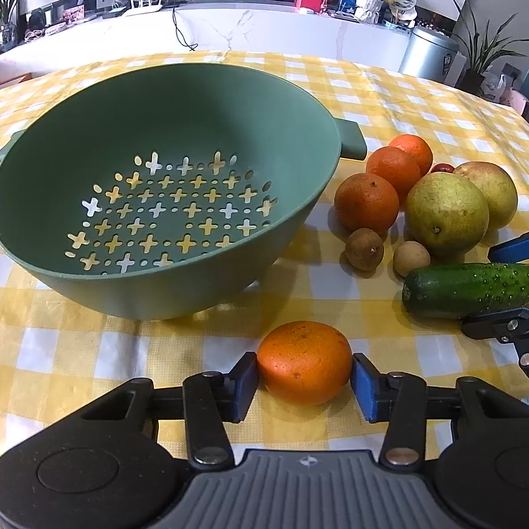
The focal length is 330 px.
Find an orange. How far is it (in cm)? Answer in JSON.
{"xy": [305, 363], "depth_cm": 13.3}
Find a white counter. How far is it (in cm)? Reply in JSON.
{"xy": [262, 24], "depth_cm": 119.7}
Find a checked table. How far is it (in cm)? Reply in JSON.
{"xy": [415, 102], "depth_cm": 41.9}
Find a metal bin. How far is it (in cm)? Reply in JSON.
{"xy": [430, 52], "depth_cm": 120.0}
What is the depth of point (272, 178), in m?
0.226
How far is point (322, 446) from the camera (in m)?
0.149
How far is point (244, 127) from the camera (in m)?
0.228
